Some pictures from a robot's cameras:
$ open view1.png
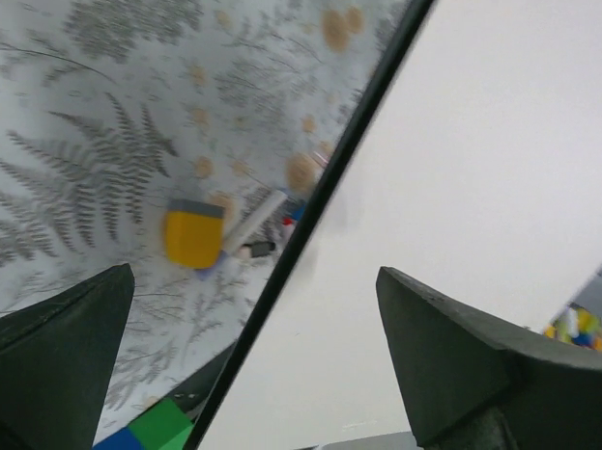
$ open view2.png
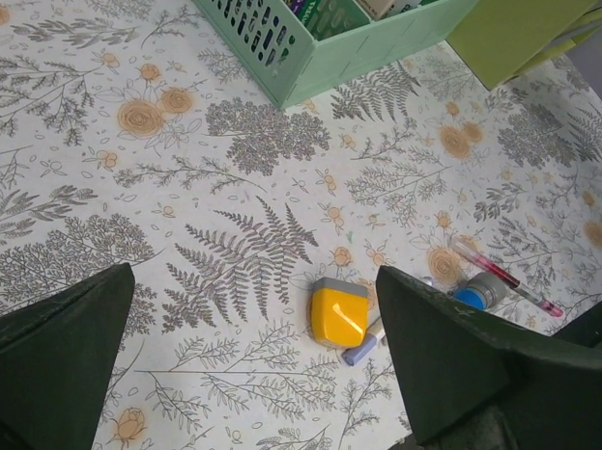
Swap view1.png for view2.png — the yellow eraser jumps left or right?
right
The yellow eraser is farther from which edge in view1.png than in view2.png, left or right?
right
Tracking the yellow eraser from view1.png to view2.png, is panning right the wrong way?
no
